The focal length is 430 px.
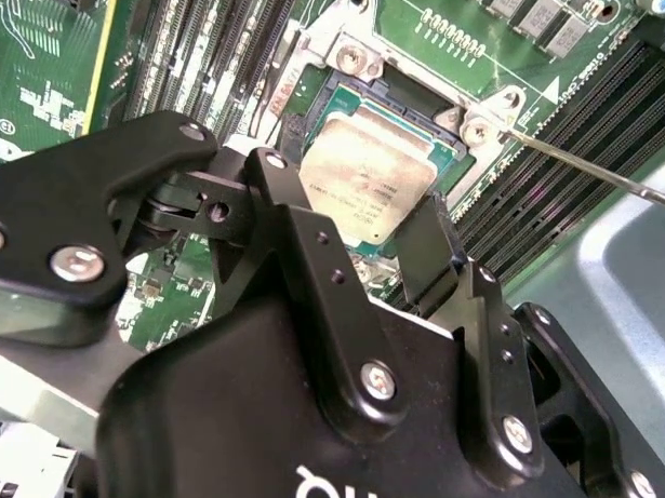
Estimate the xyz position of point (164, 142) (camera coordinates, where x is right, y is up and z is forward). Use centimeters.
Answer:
(-3.8, 2.4, 9.7)

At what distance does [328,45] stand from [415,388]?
3.81 inches

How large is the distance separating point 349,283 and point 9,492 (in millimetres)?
230

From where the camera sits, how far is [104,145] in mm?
85

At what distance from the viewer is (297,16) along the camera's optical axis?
11.9cm

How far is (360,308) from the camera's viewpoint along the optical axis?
0.257ft

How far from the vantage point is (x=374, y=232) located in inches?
6.26

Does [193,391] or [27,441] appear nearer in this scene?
[193,391]

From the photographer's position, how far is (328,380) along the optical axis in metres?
0.065

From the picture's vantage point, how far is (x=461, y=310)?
4.31 inches

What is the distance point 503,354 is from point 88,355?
0.261 ft

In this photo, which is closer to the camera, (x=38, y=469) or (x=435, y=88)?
(x=435, y=88)

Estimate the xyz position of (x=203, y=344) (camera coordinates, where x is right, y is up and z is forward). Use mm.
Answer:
(-19, -14, 64)

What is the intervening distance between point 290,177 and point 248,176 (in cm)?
1.2

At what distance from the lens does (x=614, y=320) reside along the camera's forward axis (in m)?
0.147

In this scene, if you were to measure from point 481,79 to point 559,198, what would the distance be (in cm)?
5.7

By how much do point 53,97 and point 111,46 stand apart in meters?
0.051

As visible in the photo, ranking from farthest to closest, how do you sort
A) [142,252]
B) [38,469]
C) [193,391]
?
1. [38,469]
2. [142,252]
3. [193,391]

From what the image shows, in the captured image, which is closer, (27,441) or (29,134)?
(29,134)

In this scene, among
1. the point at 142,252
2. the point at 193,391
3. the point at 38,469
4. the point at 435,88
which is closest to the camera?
the point at 193,391

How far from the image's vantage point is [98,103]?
0.348 ft

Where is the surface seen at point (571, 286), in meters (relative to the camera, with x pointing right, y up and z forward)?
(0.094, -0.015, 0.167)

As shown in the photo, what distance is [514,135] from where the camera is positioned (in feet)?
0.445
